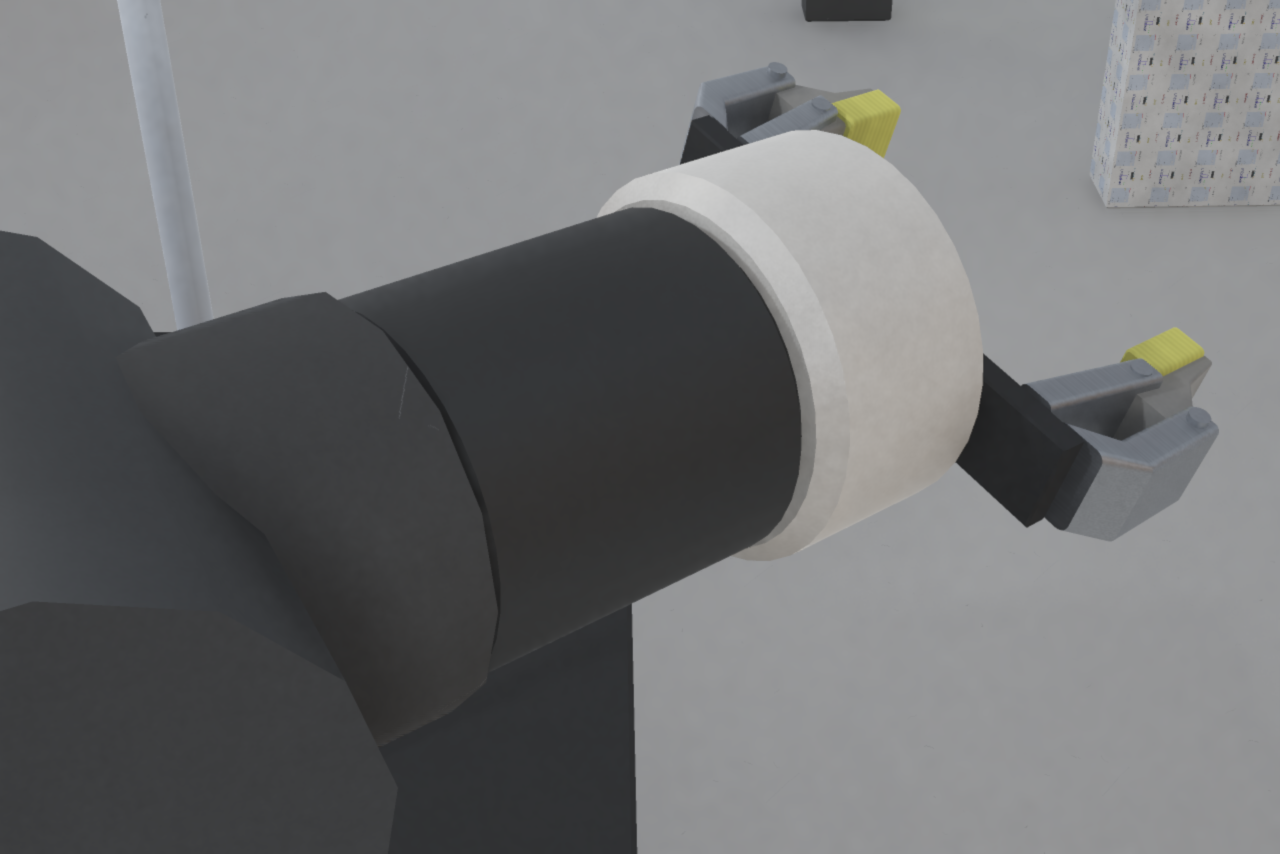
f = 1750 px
Operator: What's the camera depth reading for the spot at (530, 731)? Give it in centimetres. Digits only.
Robot: 60.4
Operator: For the log: distance between the spot at (1184, 371) and the spot at (842, 116)? Give it in centimetres. Digits only.
Robot: 9.6
Operator: what is distance of the spot at (1184, 371) to the camera
Give it in centimetres. Digits only.
Robot: 35.2
Operator: Please report how much more distance separates the camera from the spot at (668, 105) than from the spot at (633, 393). Give it in centimetres. Digits only.
Robot: 229.2
Operator: Give me the range from the camera to the spot at (421, 125). Give it in centimetres. Digits only.
Robot: 252.4
Operator: What's the straight distance from the spot at (421, 125) over to the spot at (668, 105)? Give it in centimetres. Digits only.
Robot: 36.3
Operator: At what distance from the camera does the spot at (842, 116) appear? Give it in centimetres. Digits only.
Robot: 39.3
